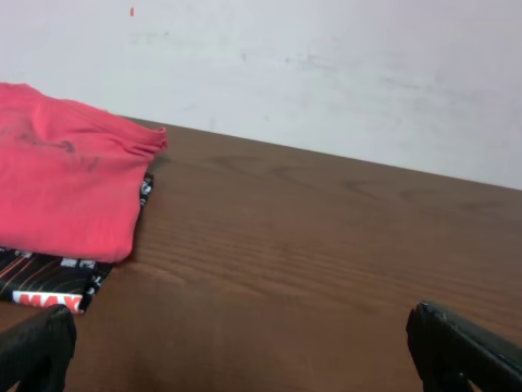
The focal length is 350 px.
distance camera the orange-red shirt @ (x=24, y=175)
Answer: 29.5 cm
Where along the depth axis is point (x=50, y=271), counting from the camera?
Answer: 26.7 cm
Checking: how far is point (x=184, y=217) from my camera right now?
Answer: 39.8 cm
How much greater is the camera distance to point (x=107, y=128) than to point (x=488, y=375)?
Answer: 33.9 cm
